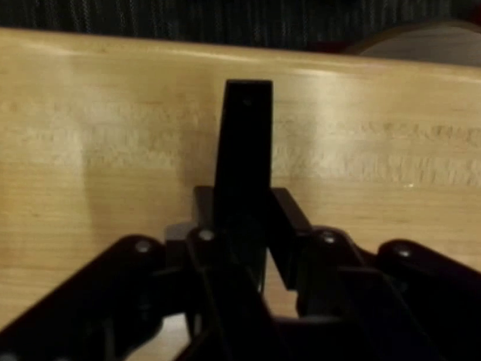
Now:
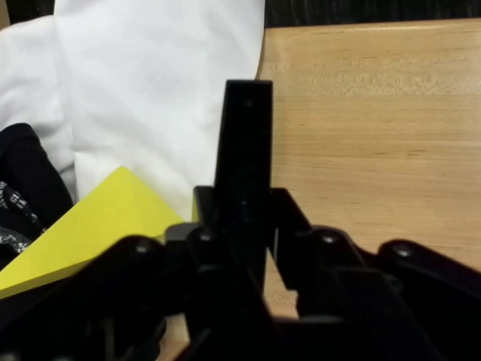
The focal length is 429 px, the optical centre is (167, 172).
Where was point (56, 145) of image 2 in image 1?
out of view
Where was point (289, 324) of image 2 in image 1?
on the gripper
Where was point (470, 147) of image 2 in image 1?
hidden
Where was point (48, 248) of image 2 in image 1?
out of view
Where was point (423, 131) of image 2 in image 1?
hidden
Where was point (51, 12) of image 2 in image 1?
out of view
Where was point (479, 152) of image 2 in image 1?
hidden
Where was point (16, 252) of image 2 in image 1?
out of view
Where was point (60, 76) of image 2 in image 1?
out of view
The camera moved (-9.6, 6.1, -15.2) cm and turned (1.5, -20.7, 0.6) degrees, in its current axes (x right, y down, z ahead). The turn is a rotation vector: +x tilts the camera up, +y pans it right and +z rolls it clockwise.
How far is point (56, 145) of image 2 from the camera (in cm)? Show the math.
Match in image 1: out of view, so can't triangulate
Estimated depth: about 40.8 cm
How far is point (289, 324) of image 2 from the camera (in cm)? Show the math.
Match in image 1: it moves with the camera, so can't triangulate
Estimated depth: about 9.3 cm
